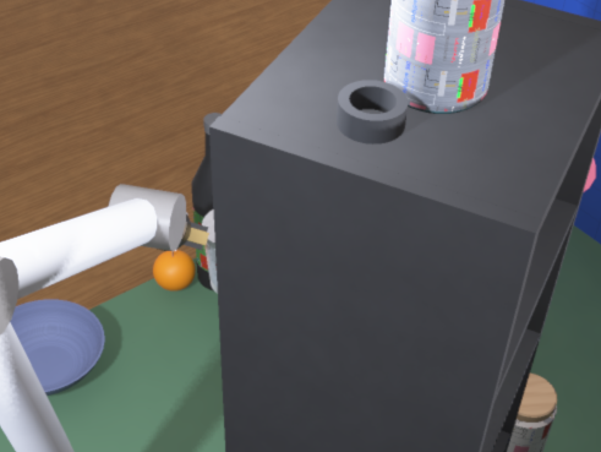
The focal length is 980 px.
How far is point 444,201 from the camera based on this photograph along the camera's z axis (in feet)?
1.99

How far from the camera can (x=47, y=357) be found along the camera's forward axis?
4.648 ft

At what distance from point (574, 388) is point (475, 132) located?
0.84 metres

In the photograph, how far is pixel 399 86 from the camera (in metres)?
0.67

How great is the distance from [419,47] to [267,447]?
403mm

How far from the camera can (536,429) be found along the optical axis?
1.20m

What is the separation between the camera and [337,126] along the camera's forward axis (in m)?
0.66

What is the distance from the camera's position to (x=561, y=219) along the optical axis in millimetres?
861

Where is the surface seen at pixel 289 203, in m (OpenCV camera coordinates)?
(-0.007, -0.015, 0.667)

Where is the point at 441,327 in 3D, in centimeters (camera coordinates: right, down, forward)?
(9.8, 7.1, 67.3)

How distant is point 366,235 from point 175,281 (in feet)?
2.87

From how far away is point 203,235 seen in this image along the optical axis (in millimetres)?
1234

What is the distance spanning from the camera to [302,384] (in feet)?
2.58

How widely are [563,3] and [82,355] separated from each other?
2.934ft

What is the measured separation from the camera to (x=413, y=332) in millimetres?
689

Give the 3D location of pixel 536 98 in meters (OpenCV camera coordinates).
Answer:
(0.168, -0.091, 0.693)
